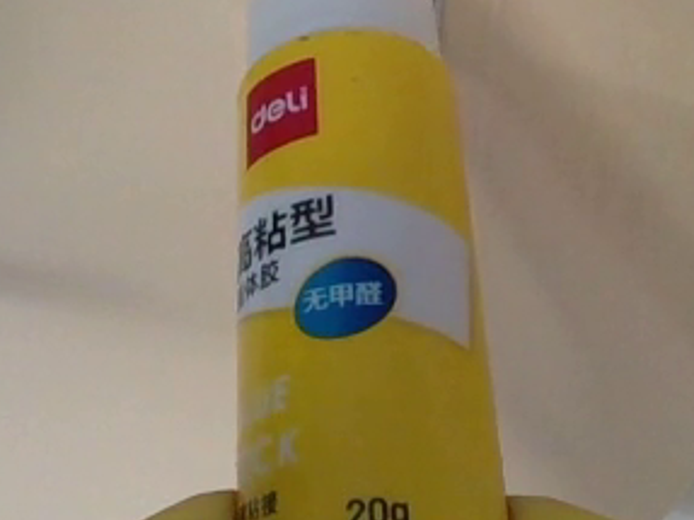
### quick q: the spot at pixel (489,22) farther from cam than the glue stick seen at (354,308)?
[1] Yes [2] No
[1] Yes

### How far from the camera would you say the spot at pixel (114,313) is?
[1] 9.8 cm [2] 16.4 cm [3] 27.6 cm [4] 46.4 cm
[2] 16.4 cm

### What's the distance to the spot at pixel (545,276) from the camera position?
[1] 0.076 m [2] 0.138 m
[2] 0.138 m

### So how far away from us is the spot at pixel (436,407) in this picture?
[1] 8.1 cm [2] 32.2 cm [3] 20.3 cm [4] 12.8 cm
[1] 8.1 cm

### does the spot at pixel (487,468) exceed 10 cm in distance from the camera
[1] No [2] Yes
[1] No

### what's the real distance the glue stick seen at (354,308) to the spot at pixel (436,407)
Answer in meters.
0.011 m

